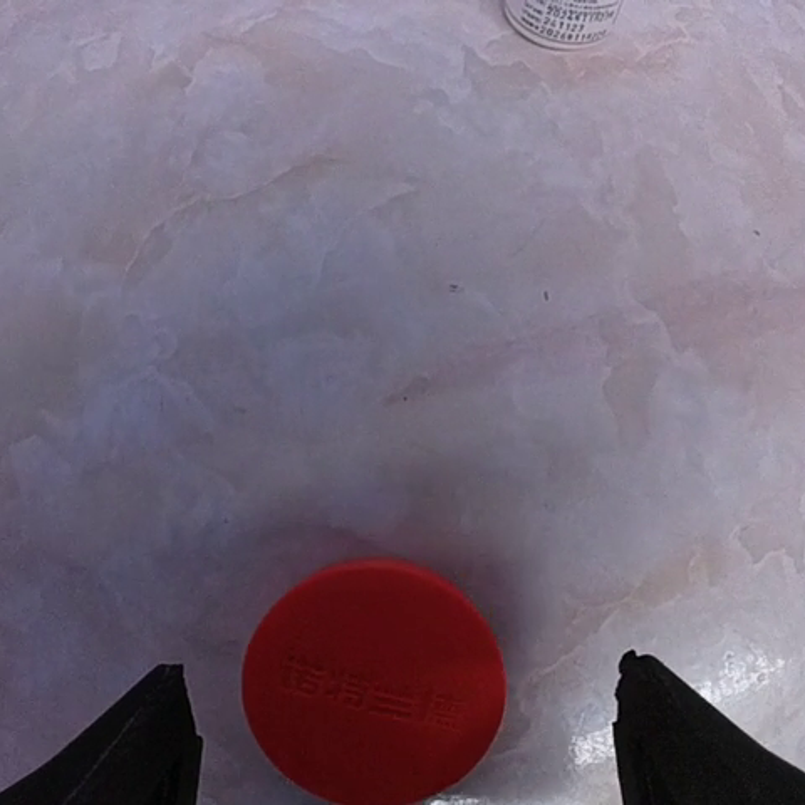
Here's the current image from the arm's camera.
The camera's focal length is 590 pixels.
If the robot pushed the white bottle at (554, 24) sideways toward the red cap at (374, 688), would it push to the left or right, as seen by the camera?
(A) left
(B) right
A
Reading this photo right to left, which comes first, the red cap at (374, 688) or the white bottle at (554, 24)?
(A) the white bottle
(B) the red cap
A
